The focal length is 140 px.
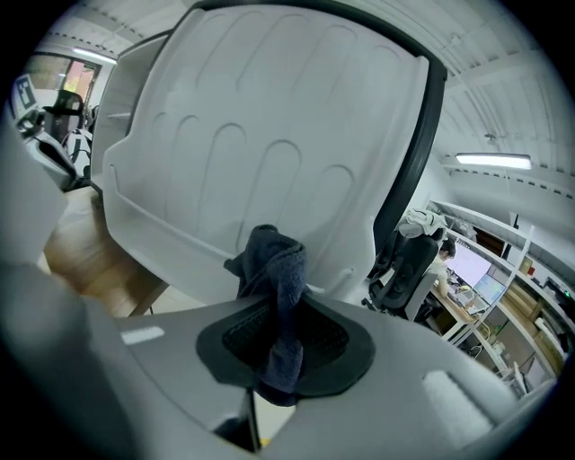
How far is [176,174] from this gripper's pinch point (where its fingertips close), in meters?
0.159

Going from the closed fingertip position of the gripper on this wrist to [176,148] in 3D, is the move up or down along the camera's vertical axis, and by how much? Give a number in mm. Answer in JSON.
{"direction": "up", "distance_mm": 137}

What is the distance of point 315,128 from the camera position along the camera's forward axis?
3.34 inches

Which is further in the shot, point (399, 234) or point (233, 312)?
point (399, 234)

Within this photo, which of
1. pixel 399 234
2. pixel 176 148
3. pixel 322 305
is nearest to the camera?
pixel 322 305

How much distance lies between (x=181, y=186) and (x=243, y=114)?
9.7 cm

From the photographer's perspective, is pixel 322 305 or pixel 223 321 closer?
pixel 223 321

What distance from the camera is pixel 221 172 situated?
4.28 inches

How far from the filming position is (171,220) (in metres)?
0.138

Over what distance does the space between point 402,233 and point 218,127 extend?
1.172m

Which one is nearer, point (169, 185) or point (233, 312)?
point (233, 312)

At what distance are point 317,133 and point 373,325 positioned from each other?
12.7 cm

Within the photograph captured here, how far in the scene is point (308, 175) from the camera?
0.327 ft

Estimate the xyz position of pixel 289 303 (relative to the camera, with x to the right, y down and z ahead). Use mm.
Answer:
(0, 53, 88)

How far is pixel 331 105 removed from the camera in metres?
0.076

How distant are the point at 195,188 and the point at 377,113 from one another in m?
0.174

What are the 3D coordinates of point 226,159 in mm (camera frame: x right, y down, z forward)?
(-53, -58, 102)

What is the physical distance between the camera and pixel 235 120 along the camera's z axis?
0.296 ft

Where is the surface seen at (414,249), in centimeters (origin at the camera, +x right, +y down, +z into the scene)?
(96.6, 16.5, 82.2)

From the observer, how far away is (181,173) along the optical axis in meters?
0.114

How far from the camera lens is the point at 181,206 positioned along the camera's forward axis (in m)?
0.126

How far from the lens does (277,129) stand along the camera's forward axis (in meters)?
0.089

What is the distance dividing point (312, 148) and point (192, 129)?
4.61 inches

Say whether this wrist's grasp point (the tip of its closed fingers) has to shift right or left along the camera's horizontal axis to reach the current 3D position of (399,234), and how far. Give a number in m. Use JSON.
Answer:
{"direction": "right", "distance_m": 0.930}

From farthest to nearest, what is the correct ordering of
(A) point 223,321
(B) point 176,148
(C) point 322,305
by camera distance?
1. (B) point 176,148
2. (C) point 322,305
3. (A) point 223,321

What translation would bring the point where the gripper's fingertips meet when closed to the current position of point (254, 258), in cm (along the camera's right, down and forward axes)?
(-2.2, -2.7, 0.5)

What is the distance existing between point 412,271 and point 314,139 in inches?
49.78
